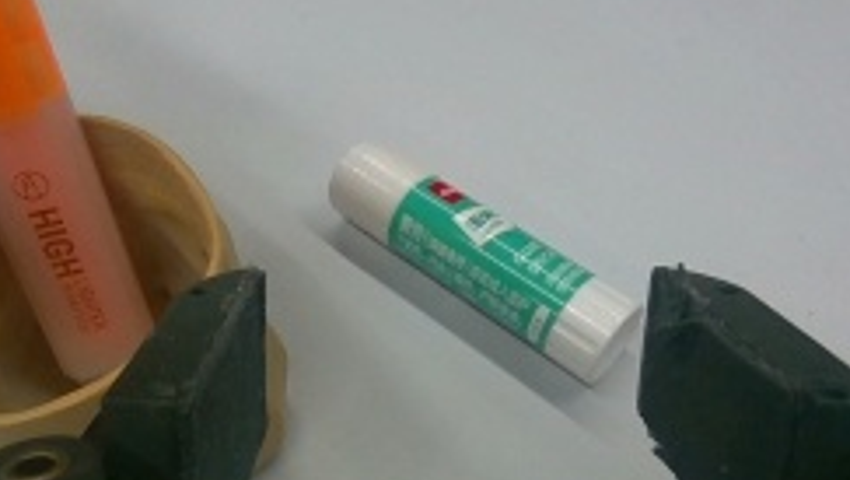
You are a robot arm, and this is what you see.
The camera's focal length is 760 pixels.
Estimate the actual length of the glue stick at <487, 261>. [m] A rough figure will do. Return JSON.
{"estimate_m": 0.10}
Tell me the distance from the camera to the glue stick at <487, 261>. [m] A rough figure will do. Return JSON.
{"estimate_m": 0.20}
